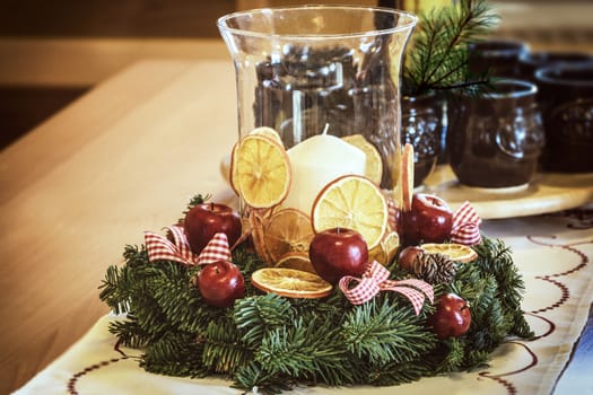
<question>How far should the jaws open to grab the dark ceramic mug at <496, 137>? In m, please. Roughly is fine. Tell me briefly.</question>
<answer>0.1 meters</answer>
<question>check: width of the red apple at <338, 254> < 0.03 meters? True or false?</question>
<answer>False</answer>
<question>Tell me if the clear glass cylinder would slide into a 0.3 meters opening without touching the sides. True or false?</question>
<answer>True</answer>
